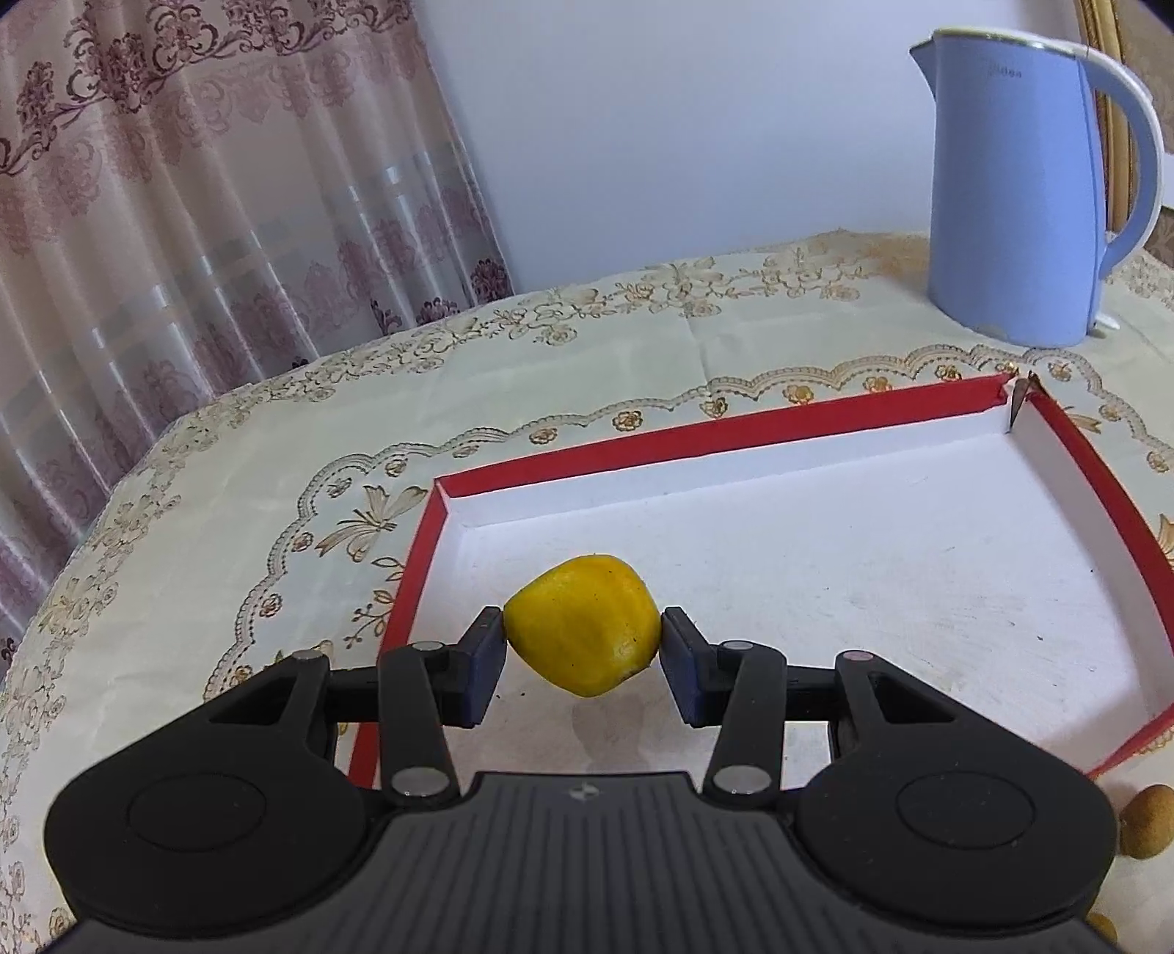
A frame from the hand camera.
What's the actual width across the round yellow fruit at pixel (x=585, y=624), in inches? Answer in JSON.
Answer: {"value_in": 1.5}
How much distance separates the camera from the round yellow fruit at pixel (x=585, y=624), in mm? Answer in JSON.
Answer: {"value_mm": 137}
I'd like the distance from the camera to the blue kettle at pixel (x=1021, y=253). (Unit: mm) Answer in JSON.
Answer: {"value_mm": 263}
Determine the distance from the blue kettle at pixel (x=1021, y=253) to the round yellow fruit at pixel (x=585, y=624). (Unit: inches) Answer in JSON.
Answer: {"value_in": 15.1}
